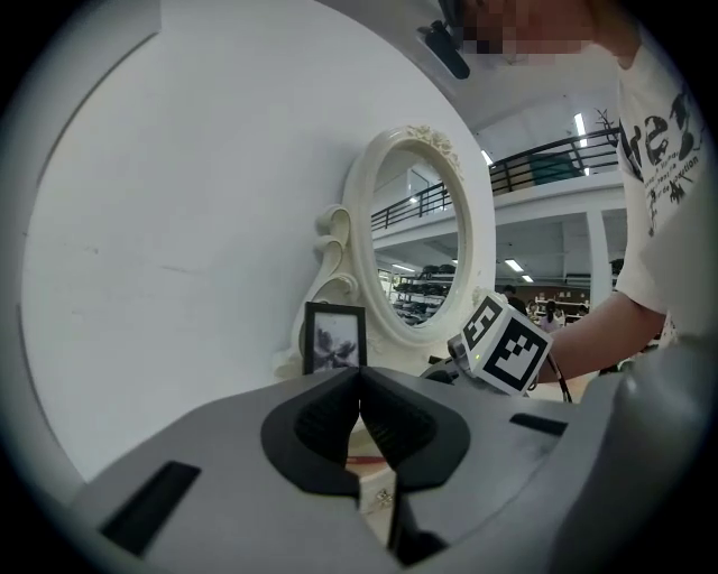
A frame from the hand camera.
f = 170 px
Point (505, 198): how much farther than point (397, 350)?
A) 328.4 cm
B) 166.5 cm
B

Find the depth of point (247, 281).
A) 45.1 cm
B) 28.1 cm
B

What's the distance from my viewpoint to point (440, 339)?
A) 24.5 cm
B) 48.3 cm
C) 12.4 cm
B

Is point (478, 383) or is point (263, 351) the farther one from the camera?
A) point (263, 351)
B) point (478, 383)
A

How far apart, point to point, are point (263, 351) and point (397, 350)?
A) 31.0 cm
B) 19.9 cm
A

dist point (279, 306) to point (478, 383)?
A) 58.5 cm
B) 33.4 cm
B

